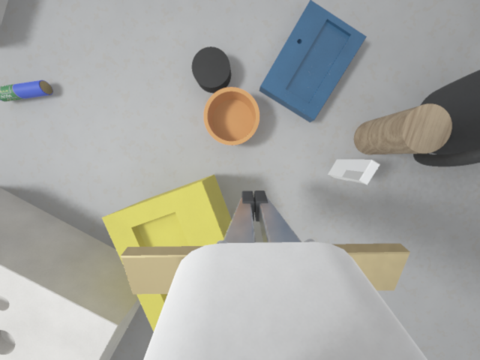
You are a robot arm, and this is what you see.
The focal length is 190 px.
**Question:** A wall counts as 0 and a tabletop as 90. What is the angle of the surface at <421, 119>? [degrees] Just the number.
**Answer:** 90

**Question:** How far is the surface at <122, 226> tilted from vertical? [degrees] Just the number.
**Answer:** 90

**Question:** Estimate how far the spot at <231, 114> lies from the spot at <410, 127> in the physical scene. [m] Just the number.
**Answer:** 0.15

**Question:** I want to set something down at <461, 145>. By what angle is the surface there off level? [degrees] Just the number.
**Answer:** 86

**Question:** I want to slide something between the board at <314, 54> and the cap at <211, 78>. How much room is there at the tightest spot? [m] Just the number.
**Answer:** 0.03

